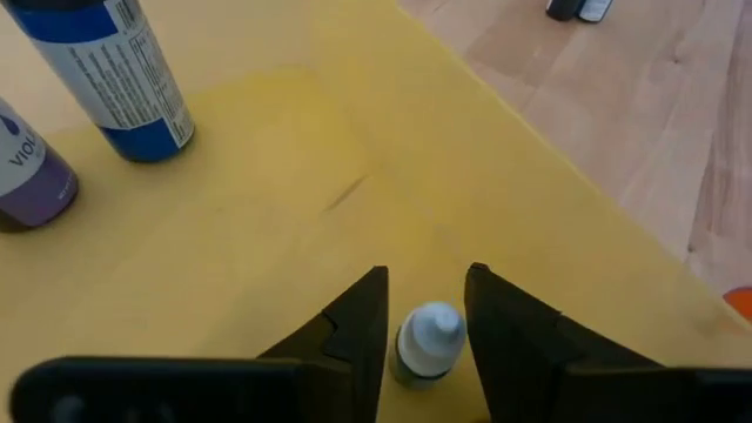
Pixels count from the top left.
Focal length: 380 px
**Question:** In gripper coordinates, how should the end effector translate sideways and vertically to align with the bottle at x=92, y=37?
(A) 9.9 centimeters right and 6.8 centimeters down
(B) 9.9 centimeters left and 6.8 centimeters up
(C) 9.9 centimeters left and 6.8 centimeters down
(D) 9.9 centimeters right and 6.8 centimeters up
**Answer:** B

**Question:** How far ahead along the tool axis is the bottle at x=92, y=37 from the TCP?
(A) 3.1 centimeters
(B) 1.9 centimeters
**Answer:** A

